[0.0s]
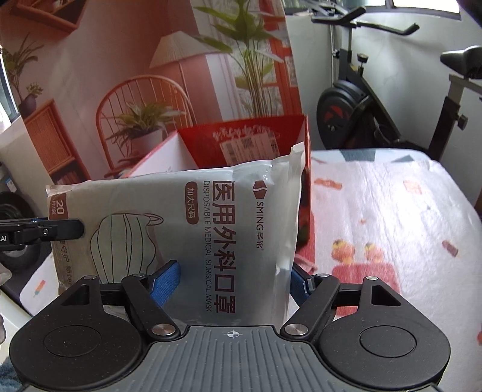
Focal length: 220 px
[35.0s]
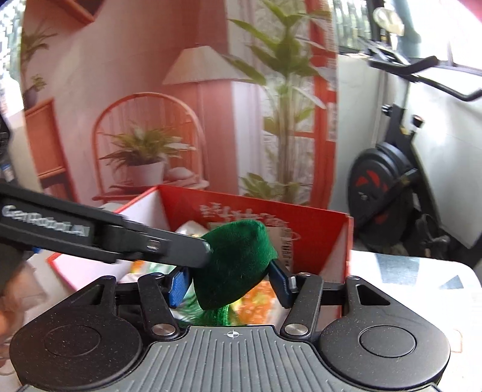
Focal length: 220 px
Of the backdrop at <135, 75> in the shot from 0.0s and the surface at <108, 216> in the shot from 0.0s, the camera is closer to the surface at <108, 216> in the shot from 0.0s.
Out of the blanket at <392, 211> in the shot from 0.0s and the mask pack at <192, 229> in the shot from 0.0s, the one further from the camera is the blanket.
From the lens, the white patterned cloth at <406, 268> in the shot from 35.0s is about 313 millimeters away.
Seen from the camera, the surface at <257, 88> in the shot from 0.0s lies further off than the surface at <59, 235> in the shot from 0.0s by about 716 millimeters.
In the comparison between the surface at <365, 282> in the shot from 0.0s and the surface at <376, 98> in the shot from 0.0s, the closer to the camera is the surface at <365, 282> in the shot from 0.0s.
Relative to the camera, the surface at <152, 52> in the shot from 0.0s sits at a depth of 686 millimeters.
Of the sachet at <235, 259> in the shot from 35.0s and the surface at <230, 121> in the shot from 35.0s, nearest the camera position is the sachet at <235, 259> in the shot from 35.0s.
